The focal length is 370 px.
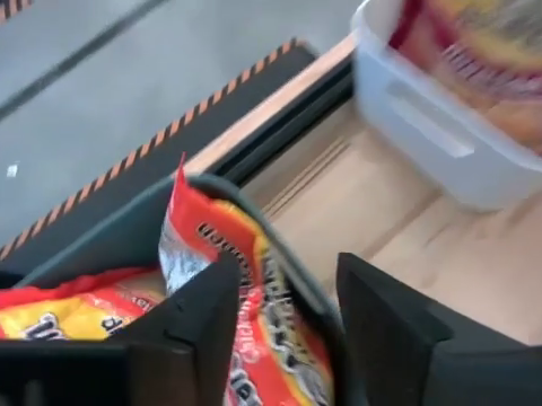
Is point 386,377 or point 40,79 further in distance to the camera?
point 40,79

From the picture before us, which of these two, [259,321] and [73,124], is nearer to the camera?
[259,321]

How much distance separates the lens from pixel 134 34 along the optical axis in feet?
4.76

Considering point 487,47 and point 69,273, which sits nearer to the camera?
point 69,273

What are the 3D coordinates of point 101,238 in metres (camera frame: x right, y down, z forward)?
(-0.082, 0.017, 0.174)

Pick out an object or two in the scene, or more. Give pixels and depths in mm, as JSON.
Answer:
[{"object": "orange packet", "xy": [258, 321], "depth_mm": 129}]

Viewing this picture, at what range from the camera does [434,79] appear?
0.23m

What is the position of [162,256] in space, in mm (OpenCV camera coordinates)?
(-46, 22, 152)

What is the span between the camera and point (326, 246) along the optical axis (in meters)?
0.23

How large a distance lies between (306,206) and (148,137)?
115.3 cm

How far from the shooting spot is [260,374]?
119 mm

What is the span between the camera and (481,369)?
0.160ft

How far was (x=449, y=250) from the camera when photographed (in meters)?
0.22

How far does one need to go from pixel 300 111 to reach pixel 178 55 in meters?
1.29

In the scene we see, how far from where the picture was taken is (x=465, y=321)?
0.07m

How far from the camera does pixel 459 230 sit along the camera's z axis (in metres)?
0.23

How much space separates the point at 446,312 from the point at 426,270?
6.52 inches

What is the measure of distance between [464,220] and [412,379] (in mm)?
191
